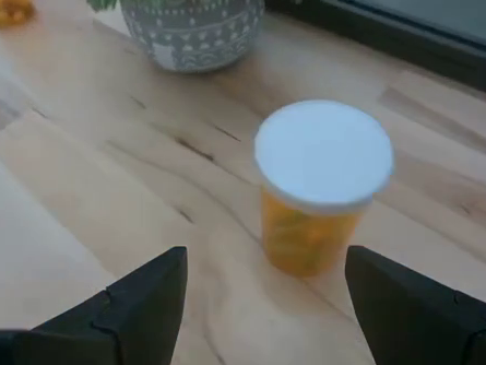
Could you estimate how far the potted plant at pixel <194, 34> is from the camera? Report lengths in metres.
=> The range from the camera to the potted plant at pixel <194, 34> is 0.206 m.
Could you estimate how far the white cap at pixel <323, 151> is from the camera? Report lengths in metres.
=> The range from the camera to the white cap at pixel <323, 151> is 0.114 m.
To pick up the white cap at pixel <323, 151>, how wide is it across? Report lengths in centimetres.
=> Width-wise, the white cap at pixel <323, 151> comes in at 4.3 cm.
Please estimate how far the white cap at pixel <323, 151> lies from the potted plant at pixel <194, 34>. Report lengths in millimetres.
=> Straight-line distance, the white cap at pixel <323, 151> to the potted plant at pixel <194, 34>: 134 mm.
